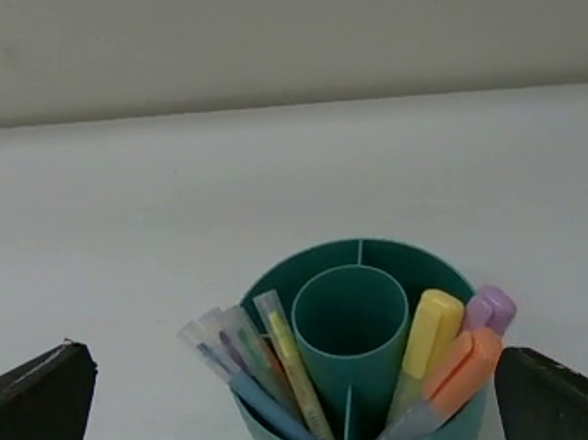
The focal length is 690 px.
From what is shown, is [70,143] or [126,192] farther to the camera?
[70,143]

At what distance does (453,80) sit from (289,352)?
395mm

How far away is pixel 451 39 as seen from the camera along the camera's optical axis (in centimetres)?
64.0

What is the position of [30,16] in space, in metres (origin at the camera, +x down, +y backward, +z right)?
(-0.193, -0.660, -0.250)

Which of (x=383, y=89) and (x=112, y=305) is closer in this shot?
(x=112, y=305)

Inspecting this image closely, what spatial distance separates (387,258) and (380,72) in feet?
0.97

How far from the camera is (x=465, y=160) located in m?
0.60

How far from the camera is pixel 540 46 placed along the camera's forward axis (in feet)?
2.09

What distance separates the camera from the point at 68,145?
718 mm

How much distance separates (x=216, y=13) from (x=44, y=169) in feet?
0.77

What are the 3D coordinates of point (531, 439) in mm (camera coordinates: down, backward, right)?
(40, -124, 44)

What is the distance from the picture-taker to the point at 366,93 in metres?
0.69

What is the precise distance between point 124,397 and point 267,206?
0.21m

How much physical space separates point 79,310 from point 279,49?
30.5 centimetres

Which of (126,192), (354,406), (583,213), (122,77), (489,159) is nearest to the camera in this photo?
(354,406)

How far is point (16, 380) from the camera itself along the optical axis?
11.7 centimetres

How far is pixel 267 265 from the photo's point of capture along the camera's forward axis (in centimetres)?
55.3

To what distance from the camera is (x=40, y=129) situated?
0.74 metres

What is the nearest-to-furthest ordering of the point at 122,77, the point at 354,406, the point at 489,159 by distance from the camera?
the point at 354,406
the point at 489,159
the point at 122,77

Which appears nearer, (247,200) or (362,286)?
(362,286)

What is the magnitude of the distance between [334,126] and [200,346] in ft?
1.15

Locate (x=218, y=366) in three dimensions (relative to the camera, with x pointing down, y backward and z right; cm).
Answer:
(7.9, -36.4, -4.1)

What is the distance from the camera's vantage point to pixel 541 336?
464mm
